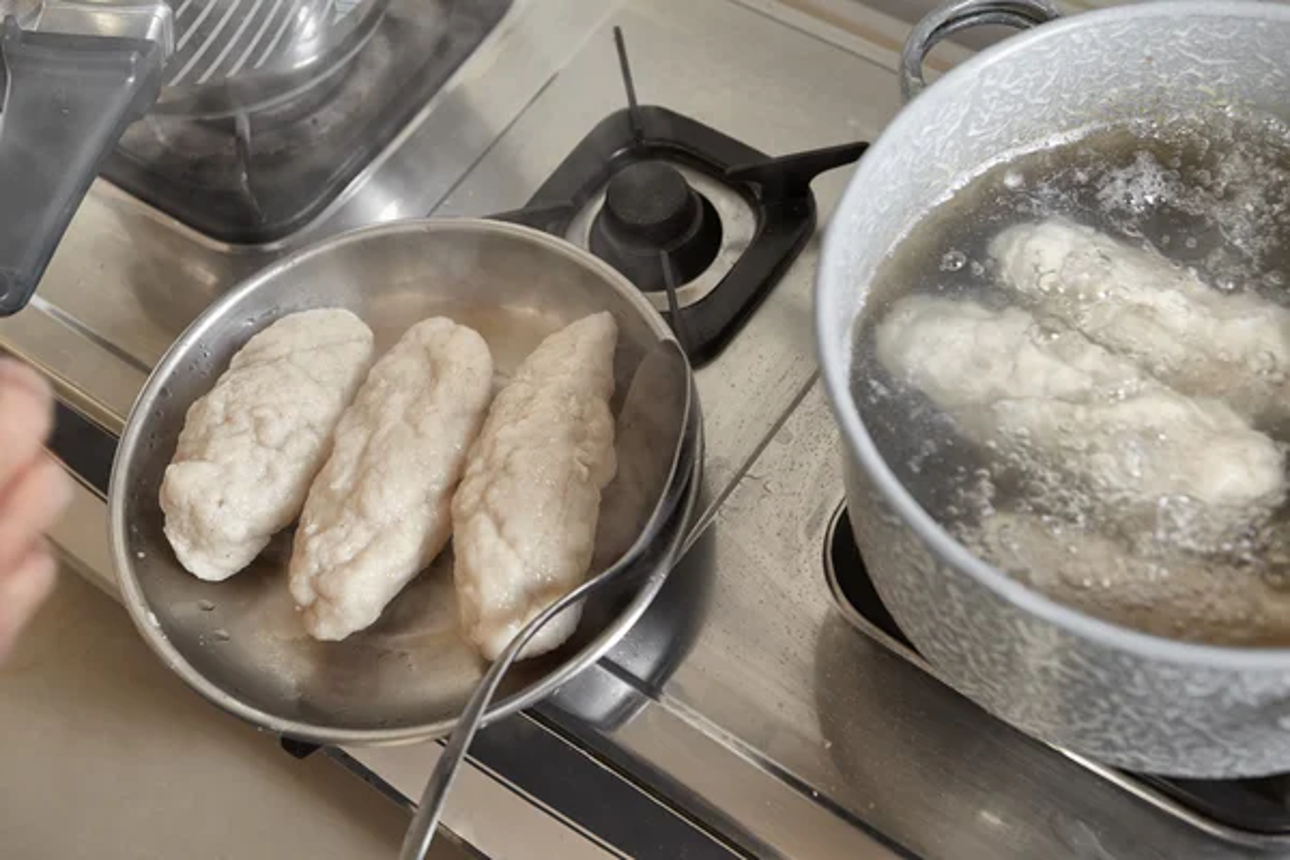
- depth of the dumpling in boiling water at (x=1078, y=409): 62.4 centimetres
- depth of the stainless steel pan at (x=420, y=624): 73.9 centimetres
- depth of the black burner cap at (x=656, y=226): 78.5 centimetres
- depth of the stove burner at (x=682, y=213): 78.6 centimetres
- depth of pixel (x=54, y=132): 75.8 centimetres
- depth of pixel (x=904, y=274): 66.1 centimetres
- the dumpling in boiling water at (x=1078, y=409)–the stainless steel pan at (x=420, y=624) distance: 27.0 centimetres
- range to pixel (x=149, y=18): 79.1 centimetres
